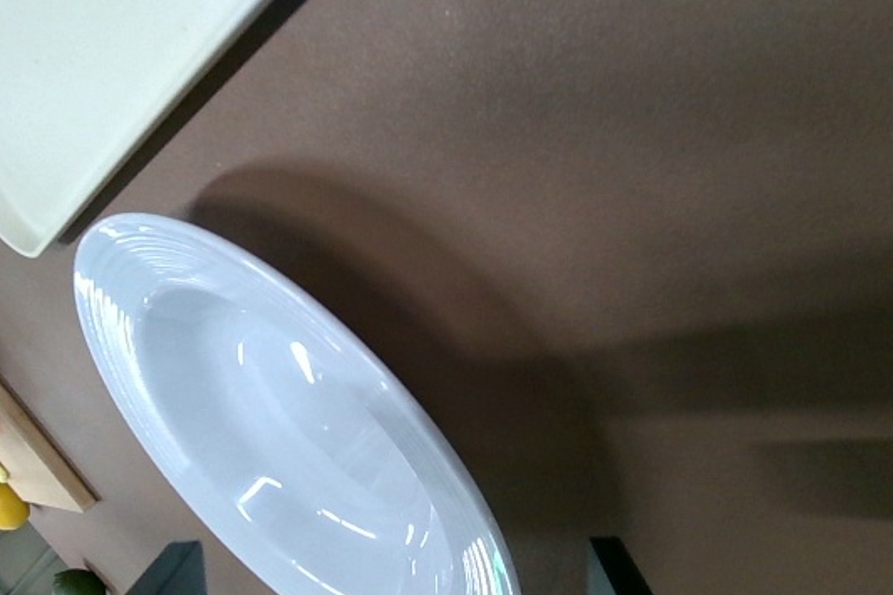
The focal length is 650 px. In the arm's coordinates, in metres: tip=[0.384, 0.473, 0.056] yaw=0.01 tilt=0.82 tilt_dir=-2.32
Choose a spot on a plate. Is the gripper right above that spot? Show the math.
Plate: at (275, 423)
Spot straight below the gripper: (455, 481)
Offset right in the picture ≈ -0.115 m
Offset up in the picture ≈ -0.073 m (measured parallel to the ground, though from here the point appears above the landing spot)
Picture right, in the arm's axes = (cos(yaw), sin(yaw)) = (cos(0.01), sin(0.01)) = (1.000, 0.010)
Picture up, in the arm's axes = (-sin(yaw), cos(yaw)) = (-0.010, 1.000)
Move = offset right × picture right + offset up × picture up = -0.115 × (1.000, 0.010) + (-0.073) × (-0.010, 1.000) = (-0.114, -0.074) m
Goal = tip + move = (0.384, 0.473) + (-0.114, -0.074) = (0.270, 0.399) m
Distance to move = √((-0.114)² + (-0.074)²) = 0.136 m
Lined up (within 0.02 m)? 0.136 ≥ 0.02, so no
